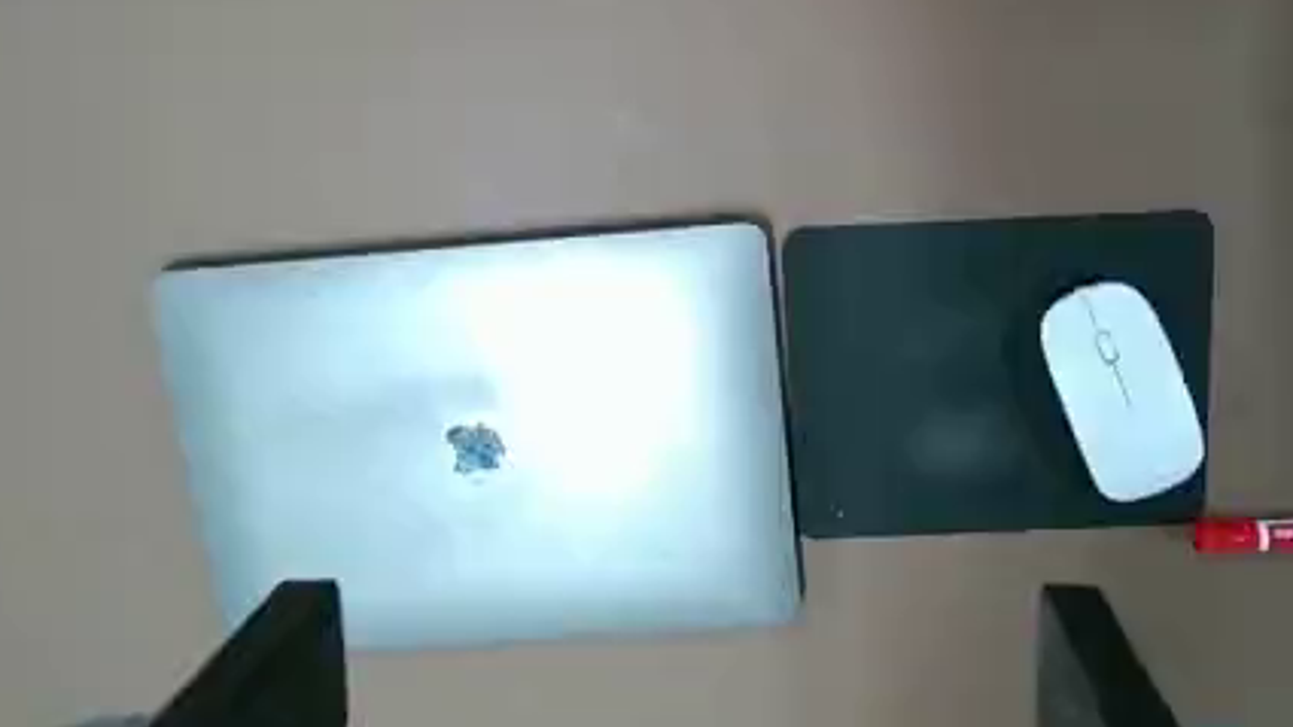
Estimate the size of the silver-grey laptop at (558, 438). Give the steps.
Real size ≈ 30.2 cm
Opposite edges: (189, 468), (784, 420)
Size in pixels = √((784 - 189)² + (468 - 420)²) = 597 px
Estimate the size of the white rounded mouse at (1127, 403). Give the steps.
Real size ≈ 11.1 cm
Opposite edges: (1082, 287), (1161, 491)
Size in pixels = √((1161 - 1082)² + (491 - 287)²) = 219 px
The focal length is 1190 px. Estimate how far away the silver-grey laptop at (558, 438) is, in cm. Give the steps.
Depth = focal length · real size / size in pixels = 1190 · 30.2 / 597 = 60.2 cm
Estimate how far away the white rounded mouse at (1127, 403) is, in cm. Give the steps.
Depth = focal length · real size / size in pixels = 1190 · 11.1 / 219 = 60.3 cm
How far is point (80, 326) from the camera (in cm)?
58.8
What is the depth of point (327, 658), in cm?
13.7
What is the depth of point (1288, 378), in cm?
58.2
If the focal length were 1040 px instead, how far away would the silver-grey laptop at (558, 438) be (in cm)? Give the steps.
Depth = focal length · real size / size in pixels = 1040 · 30.2 / 597 = 52.6 cm
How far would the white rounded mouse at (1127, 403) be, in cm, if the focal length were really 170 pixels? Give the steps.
Depth = focal length · real size / size in pixels = 170 · 11.1 / 219 = 8.6 cm
